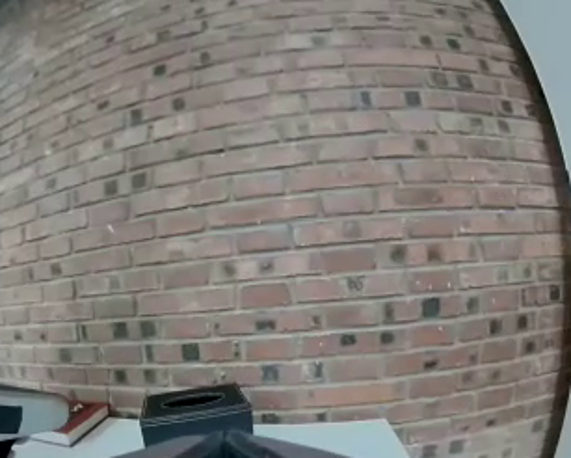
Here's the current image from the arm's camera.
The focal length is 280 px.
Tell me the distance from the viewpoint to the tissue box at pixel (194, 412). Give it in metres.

0.396 m, roughly.

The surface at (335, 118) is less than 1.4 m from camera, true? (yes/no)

Yes.

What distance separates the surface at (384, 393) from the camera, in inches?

Depth: 21.3 in.

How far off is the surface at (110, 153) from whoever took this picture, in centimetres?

61.5 cm from the camera.

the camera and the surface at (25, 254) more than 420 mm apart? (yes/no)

Yes.

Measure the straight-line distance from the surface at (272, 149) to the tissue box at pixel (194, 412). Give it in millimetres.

My estimate is 547 mm.

